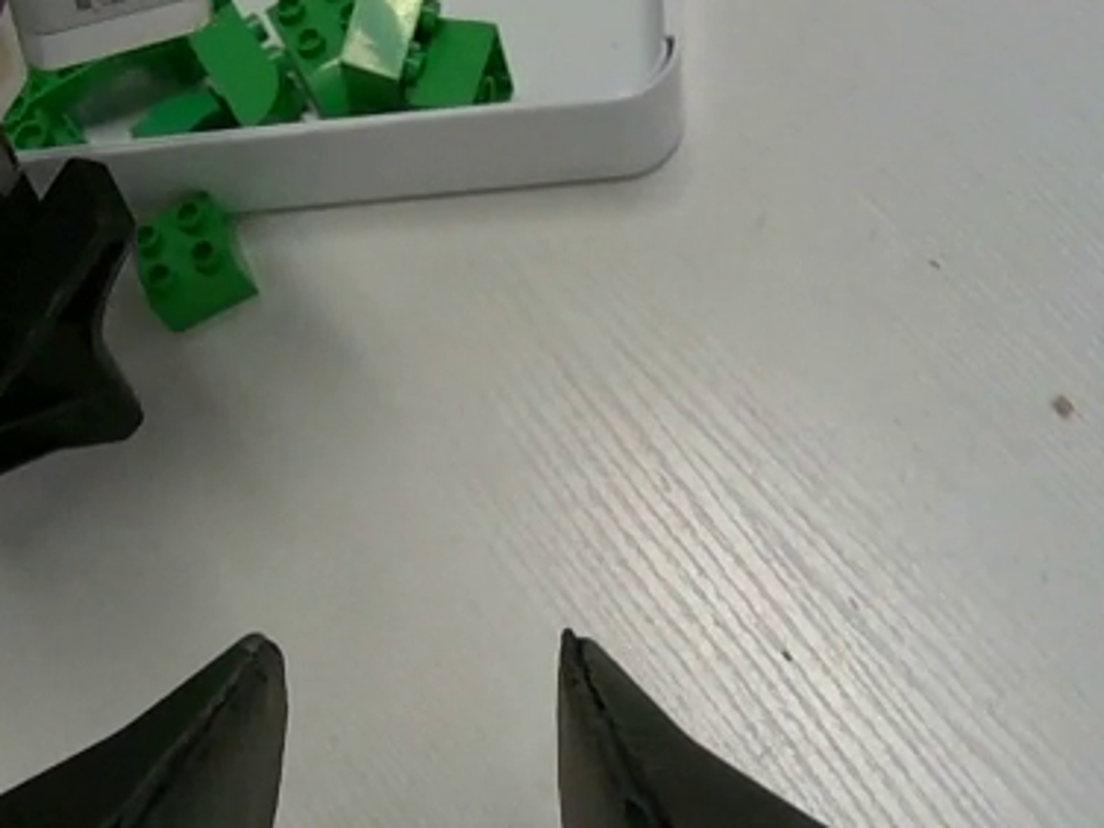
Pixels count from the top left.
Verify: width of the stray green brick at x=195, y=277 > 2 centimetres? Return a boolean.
True

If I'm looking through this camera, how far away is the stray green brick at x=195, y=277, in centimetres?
Approx. 36.9 centimetres

